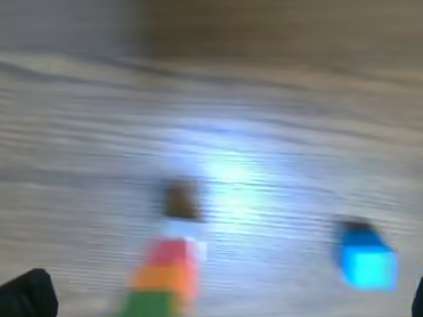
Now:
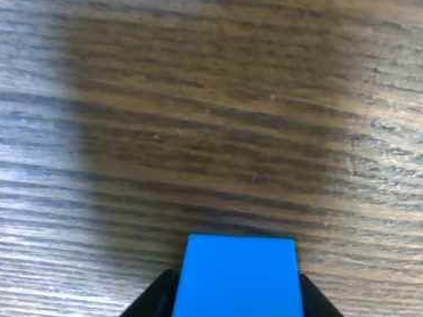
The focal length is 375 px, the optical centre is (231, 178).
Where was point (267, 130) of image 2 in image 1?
[386, 197]
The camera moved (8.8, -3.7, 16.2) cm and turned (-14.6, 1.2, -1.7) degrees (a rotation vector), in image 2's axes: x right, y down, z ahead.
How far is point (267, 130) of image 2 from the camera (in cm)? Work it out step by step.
Same point in image 1: (386, 197)
Lens distortion: small
With the camera's turn undone = (386, 197) rotated by (14.6, -1.2, 1.7) degrees = (380, 105)
Shift in x = 380 − 267 = 113 px
Pixels from centre = 380 − 231 = 149 px
Depth = (focal length × move right − pixels from centre × move ahead) ÷ shift = (375 × 8.8 − 149 × 16.2) ÷ 113 = (3300 − 2413.8) ÷ 113 = 886.2 ÷ 113 = 7.8 cm
